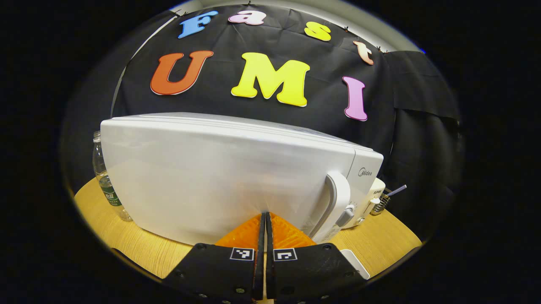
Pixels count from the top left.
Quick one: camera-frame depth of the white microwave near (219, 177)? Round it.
0.11 meters

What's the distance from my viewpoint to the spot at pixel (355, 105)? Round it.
0.58 meters

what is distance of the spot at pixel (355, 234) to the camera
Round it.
0.24 meters

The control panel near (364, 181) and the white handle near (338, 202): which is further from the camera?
the control panel

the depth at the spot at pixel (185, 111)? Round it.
0.48 meters

